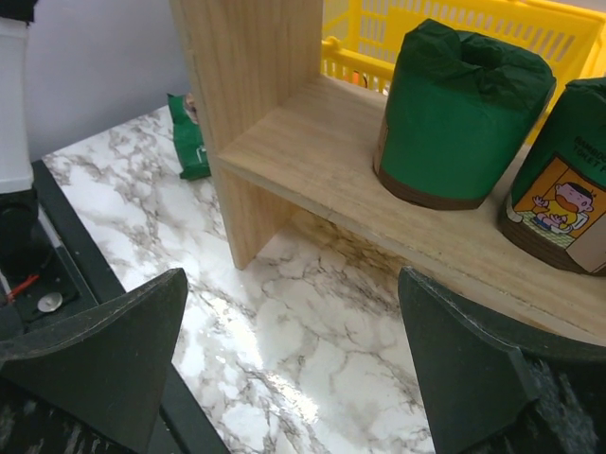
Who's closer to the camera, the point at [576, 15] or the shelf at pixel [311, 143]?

shelf at pixel [311, 143]

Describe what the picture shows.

Two dark gripper fingers point toward a wooden shelf holding two green paper-wrapped packages, above a marble-patterned surface with a yellow plastic crate behind.

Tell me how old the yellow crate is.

Can't tell from the photo.

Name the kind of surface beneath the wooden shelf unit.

A white and grey marble-patterned surface.

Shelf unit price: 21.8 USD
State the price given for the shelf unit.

The shelf unit's price is 21.8 USD.

